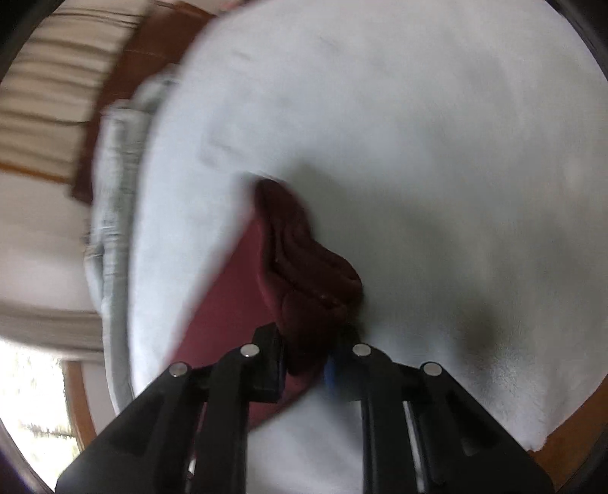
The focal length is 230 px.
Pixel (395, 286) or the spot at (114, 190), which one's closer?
pixel (395, 286)
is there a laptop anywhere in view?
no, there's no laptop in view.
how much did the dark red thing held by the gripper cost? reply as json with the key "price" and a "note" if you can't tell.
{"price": null, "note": "can't tell the price from a photo"}
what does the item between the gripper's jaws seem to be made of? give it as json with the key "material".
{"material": "fabric"}
